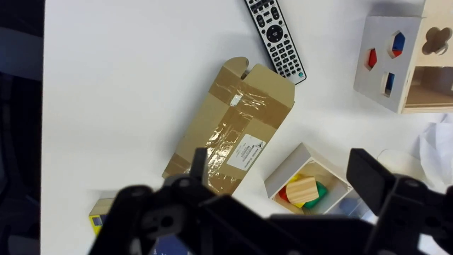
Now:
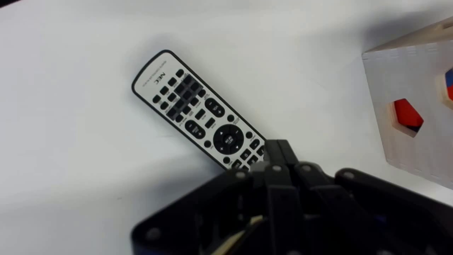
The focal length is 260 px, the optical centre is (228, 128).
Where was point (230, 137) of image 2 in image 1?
[276, 32]
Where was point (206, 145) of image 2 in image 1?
[262, 32]
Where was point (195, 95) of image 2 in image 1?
[268, 2]
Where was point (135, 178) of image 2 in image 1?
[218, 37]
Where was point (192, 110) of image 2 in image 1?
[263, 10]
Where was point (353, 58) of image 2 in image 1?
[360, 17]
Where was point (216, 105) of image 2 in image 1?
[276, 12]
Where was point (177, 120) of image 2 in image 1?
[254, 12]
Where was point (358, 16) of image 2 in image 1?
out of view
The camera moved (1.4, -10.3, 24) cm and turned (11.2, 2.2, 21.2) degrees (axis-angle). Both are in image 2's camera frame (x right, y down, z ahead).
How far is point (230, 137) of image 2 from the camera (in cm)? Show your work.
Same point in image 1: (276, 32)
Lens distortion: small
Corrected for the turn = (276, 32) rotated by (-11.2, -2.2, -21.2) degrees = (237, 77)
Parallax in y = 77 - 137 = -60 px
Pixels from centre = 77 - 128 = -51 px
Depth = (focal length × move down - pixels from centre × move ahead) / parallax = (260 × (-10.3) - (-51) × 24) / (-60) = (-2678 - (-1224)) / (-60) = -1454 / (-60) = 24.2 cm
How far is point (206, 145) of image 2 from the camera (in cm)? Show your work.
Same point in image 1: (262, 32)
Lens distortion: small
Corrected for the turn = (262, 32) rotated by (-11.2, -2.2, -21.2) degrees = (225, 82)
Parallax in y = 82 - 145 = -63 px
Pixels from centre = 82 - 128 = -46 px
Depth = (focal length × move down - pixels from centre × move ahead) / parallax = (260 × (-10.3) - (-46) × 24) / (-63) = (-2678 - (-1104)) / (-63) = -1574 / (-63) = 25.0 cm
